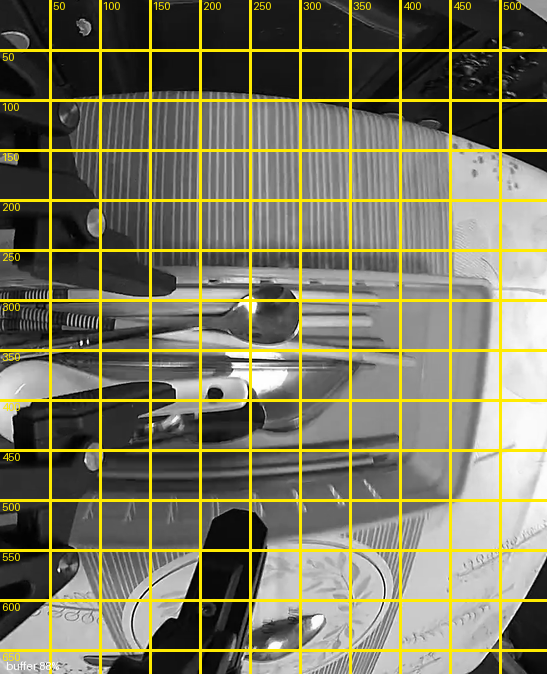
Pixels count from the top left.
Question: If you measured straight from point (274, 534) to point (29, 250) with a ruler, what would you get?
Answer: roughly 5.6 inches

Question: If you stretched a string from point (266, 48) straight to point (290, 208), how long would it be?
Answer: roughly 8.4 inches

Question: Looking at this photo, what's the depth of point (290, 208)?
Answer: roughly 6.8 inches

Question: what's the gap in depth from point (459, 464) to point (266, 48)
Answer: roughly 3.5 inches

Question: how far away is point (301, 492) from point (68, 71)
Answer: roughly 15.4 inches

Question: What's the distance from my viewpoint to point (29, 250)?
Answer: roughly 2.5 inches

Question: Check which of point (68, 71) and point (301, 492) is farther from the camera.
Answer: point (68, 71)

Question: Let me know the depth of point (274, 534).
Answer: roughly 5.7 inches

